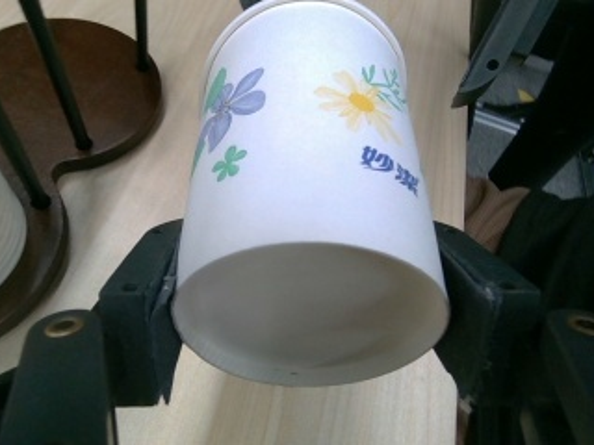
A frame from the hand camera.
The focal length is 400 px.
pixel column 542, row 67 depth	60.0 inches
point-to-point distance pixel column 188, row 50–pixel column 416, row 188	9.3 inches
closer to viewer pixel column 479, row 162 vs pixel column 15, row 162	pixel column 15, row 162
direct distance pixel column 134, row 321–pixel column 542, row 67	71.4 inches
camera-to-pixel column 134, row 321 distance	2.5 inches
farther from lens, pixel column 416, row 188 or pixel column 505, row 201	pixel column 505, row 201
